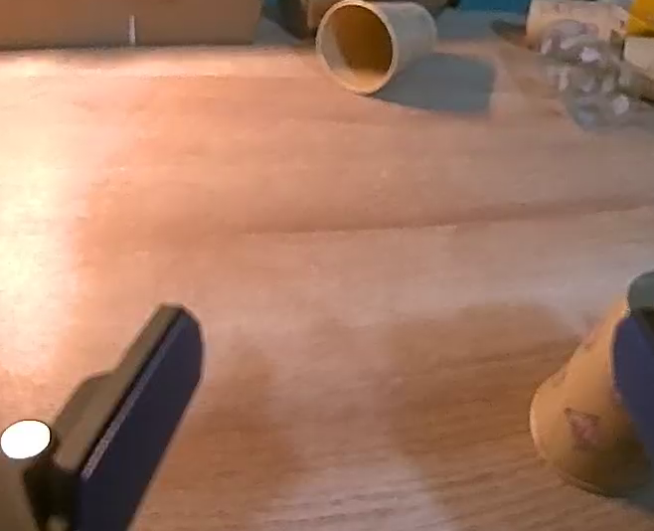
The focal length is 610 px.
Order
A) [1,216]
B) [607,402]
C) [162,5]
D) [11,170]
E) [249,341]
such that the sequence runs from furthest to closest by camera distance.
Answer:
[162,5] → [11,170] → [1,216] → [249,341] → [607,402]

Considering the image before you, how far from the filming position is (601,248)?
350 millimetres

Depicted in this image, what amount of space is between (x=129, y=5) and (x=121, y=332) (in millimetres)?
294

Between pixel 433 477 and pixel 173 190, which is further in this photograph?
pixel 173 190

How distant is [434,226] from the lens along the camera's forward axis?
0.351 meters

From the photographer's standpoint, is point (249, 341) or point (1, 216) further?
point (1, 216)

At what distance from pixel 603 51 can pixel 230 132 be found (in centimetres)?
29.9

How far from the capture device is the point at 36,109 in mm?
388

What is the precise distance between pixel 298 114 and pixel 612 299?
244 mm

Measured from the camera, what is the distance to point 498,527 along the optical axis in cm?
22.2

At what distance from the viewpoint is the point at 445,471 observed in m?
0.240

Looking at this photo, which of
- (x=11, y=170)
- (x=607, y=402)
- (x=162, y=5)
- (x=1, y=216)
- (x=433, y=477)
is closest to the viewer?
(x=607, y=402)

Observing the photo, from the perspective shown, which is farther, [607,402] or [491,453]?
[491,453]

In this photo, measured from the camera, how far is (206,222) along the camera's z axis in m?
0.333

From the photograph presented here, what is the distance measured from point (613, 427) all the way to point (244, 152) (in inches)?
10.64

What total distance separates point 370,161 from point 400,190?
3.3 centimetres

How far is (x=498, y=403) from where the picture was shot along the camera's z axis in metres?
0.266

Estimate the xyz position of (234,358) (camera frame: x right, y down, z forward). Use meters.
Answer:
(-0.042, 0.042, 0.271)

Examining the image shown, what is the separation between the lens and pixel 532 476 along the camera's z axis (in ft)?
0.785

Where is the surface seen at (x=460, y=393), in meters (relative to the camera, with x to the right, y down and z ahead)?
(0.059, 0.059, 0.269)

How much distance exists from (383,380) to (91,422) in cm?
19.8

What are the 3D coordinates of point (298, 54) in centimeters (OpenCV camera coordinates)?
(-2.6, -17.5, 49.0)

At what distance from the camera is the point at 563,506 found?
0.751 ft
